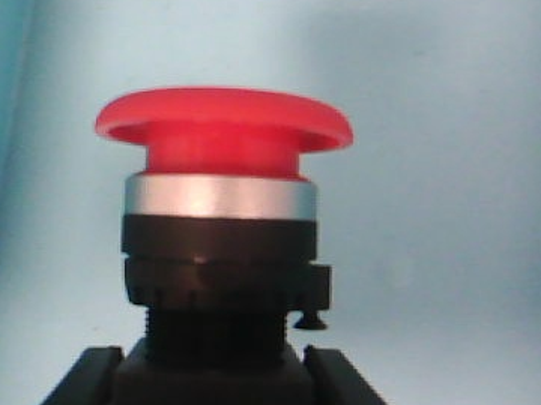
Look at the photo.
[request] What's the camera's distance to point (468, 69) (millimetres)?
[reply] approximately 215 millimeters
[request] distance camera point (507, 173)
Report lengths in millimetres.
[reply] approximately 212 millimeters
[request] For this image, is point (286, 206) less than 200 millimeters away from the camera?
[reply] yes
